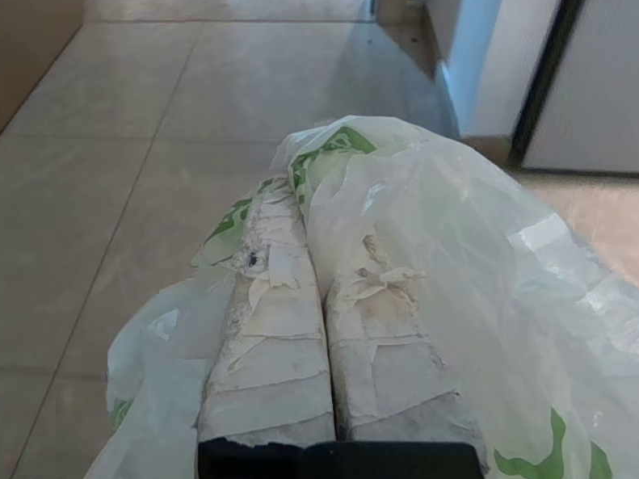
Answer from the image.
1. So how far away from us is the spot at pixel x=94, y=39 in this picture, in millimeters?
1564 millimeters
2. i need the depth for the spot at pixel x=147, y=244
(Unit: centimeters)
101.2 centimeters
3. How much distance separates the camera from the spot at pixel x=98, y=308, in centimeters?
90.9 centimeters
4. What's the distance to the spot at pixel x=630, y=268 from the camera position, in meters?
1.002 meters
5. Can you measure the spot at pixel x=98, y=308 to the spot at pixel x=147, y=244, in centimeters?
16.4 centimeters
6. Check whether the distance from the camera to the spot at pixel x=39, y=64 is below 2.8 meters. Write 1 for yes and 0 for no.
1
